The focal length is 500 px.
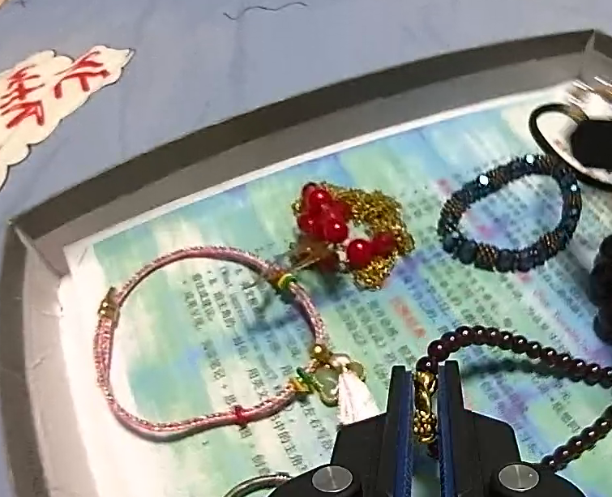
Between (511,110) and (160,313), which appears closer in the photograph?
(160,313)

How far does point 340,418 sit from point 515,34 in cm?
26.9

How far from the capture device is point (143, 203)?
7.31 inches

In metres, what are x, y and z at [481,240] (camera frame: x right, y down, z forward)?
(0.063, -0.003, 0.174)

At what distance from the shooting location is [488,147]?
0.667 ft

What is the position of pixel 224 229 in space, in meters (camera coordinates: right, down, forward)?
(-0.030, -0.007, 0.184)

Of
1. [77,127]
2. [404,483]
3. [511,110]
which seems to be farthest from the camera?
[77,127]

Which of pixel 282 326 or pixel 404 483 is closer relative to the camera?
pixel 404 483

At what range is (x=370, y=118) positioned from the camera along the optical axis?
20.5cm

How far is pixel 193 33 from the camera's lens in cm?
30.0

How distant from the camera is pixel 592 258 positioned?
16.6cm

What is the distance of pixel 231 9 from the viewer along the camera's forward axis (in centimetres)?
32.2

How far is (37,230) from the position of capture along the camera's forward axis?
0.17m

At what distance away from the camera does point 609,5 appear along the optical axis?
0.33m

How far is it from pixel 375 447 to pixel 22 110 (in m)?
0.28

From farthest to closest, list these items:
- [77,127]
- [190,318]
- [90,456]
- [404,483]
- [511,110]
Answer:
1. [77,127]
2. [511,110]
3. [190,318]
4. [90,456]
5. [404,483]

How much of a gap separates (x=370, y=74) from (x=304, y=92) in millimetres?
29

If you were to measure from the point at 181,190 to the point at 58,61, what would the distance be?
0.19 m

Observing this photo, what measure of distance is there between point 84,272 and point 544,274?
0.559 ft

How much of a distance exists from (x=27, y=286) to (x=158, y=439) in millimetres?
72

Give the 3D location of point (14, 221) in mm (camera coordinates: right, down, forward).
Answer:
(-110, -10, 163)

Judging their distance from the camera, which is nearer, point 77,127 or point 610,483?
point 610,483

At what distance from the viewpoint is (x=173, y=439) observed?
140 millimetres
